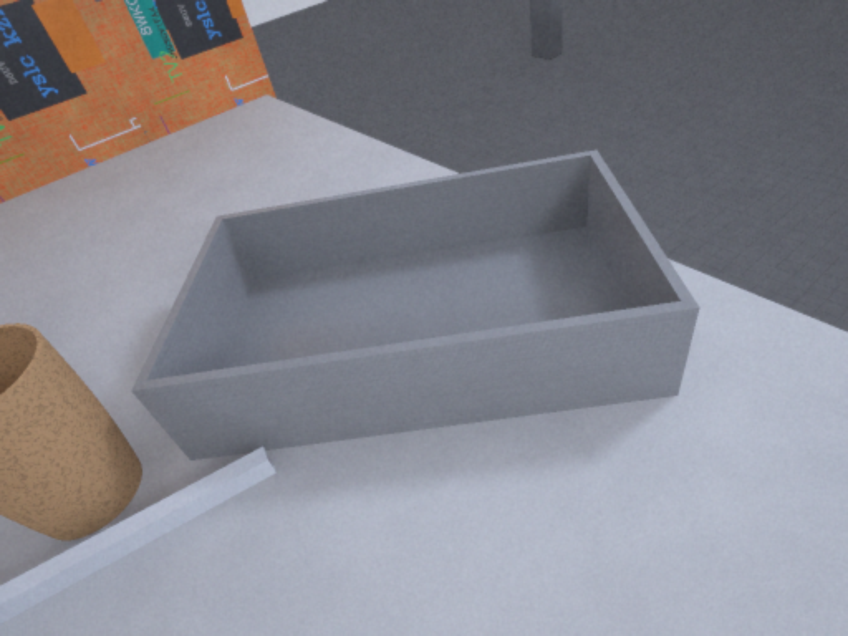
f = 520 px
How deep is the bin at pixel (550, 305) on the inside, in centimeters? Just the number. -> 5.5
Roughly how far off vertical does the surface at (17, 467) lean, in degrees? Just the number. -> 2
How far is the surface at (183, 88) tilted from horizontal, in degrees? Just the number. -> 90
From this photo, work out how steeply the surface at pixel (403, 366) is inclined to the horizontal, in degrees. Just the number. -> 90
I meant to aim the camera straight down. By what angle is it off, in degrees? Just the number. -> 48
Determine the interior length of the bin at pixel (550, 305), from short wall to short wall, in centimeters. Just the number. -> 24.9
